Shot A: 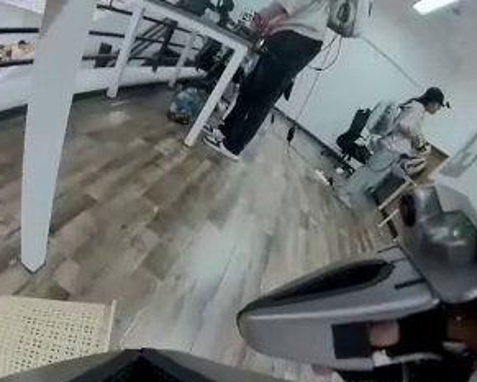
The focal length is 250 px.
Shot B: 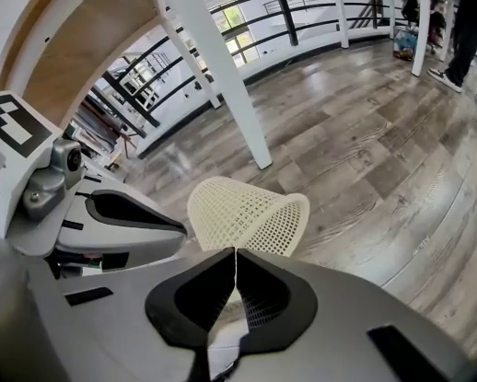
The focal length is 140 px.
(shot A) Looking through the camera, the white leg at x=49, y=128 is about 1.0 feet away.
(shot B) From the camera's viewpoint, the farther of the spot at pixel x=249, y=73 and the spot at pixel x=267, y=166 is the spot at pixel x=249, y=73.
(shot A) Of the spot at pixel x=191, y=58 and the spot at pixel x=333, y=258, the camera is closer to the spot at pixel x=333, y=258.
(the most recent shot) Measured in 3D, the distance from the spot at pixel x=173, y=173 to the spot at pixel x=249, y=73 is 3.0 feet.
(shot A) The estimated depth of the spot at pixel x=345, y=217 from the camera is 9.0 feet.
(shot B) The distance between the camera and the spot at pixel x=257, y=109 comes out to 2.3 feet.
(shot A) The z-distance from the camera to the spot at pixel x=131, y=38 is 4.7 feet.
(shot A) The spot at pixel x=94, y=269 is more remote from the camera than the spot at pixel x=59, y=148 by 0.9 feet.
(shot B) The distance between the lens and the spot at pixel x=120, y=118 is 2.6 feet.
